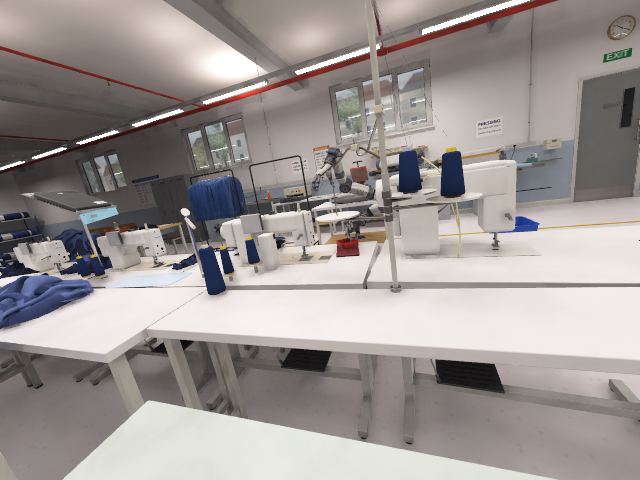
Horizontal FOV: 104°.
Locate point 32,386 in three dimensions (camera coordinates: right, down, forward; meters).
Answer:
(-2.125, 1.083, 1.855)

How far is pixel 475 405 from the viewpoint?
3.872 feet

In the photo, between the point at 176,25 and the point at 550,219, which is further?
the point at 550,219

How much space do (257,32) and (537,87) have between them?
4643mm

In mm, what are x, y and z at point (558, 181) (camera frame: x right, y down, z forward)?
(4282, -1050, 4508)

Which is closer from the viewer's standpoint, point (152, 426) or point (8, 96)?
point (152, 426)

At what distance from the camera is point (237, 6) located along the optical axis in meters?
3.043

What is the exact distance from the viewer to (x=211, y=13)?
9.254ft

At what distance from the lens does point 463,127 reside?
4715 mm

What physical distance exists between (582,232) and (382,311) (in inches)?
38.64

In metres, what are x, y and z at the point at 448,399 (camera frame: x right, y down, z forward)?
(0.630, 0.782, 1.231)

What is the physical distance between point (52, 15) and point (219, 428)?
14.797ft

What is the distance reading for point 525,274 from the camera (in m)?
0.764

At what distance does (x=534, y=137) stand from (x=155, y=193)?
28.313 feet

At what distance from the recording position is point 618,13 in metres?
3.753

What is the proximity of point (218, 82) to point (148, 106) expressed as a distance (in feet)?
6.332

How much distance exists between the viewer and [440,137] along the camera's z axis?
4871 millimetres

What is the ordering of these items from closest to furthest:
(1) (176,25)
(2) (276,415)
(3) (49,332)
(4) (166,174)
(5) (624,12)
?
1. (3) (49,332)
2. (2) (276,415)
3. (1) (176,25)
4. (5) (624,12)
5. (4) (166,174)

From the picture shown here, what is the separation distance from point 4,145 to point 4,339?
28.809 feet

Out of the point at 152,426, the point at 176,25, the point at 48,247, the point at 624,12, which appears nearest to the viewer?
the point at 152,426

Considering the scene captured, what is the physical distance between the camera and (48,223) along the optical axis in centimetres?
941.5

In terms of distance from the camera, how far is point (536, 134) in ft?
14.508

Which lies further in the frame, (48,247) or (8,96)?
(8,96)
